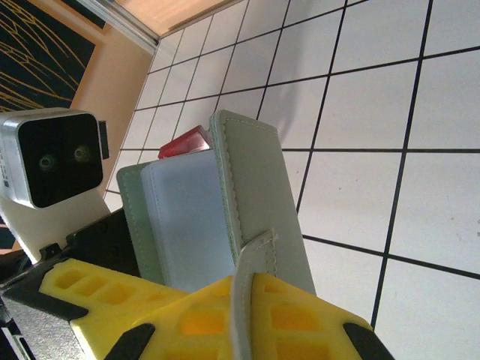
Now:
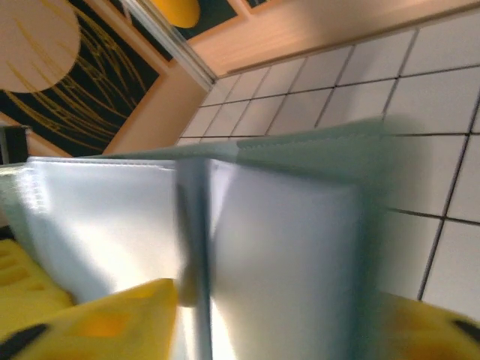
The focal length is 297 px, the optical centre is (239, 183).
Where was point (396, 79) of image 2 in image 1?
[343, 9]
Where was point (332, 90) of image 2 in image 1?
[281, 31]
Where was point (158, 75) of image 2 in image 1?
[94, 45]
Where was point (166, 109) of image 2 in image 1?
[113, 83]
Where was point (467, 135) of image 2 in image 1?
[419, 59]
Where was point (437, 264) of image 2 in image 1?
[404, 195]
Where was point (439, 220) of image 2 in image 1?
[401, 152]
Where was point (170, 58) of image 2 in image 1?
[103, 23]
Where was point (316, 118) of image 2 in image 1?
[268, 65]
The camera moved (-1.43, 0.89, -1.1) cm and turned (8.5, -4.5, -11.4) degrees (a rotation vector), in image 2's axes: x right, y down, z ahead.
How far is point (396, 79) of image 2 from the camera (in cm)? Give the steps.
In image 1: (343, 9)
Lens distortion: small
With the camera's turn undone = (343, 9) rotated by (-8.5, 4.5, 11.4) degrees = (389, 84)
Disparity in x = 389 - 396 = -7 px, too small to triangulate
Depth by eye ≈ 40.8 cm
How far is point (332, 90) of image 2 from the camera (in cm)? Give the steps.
In image 1: (281, 31)
Lens distortion: small
With the camera's turn undone = (281, 31) rotated by (-8.5, 4.5, 11.4) degrees = (326, 93)
Disparity in x = 326 - 332 = -6 px, too small to triangulate
Depth by eye ≈ 48.2 cm
